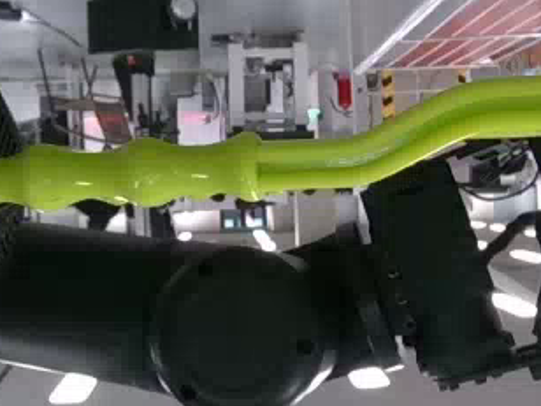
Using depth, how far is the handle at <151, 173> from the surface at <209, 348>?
approx 6.1in
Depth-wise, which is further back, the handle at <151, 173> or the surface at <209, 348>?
The surface at <209, 348> sits farther back.
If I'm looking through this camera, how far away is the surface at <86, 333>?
That's 12.4in.
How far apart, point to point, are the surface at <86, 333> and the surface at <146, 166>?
That's roughly 7.4in.
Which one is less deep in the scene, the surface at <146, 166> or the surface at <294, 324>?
Looks like the surface at <146, 166>.
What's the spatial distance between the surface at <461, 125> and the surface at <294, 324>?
Roughly 6.5in.
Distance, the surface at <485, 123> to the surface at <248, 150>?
Estimated: 2.0in.
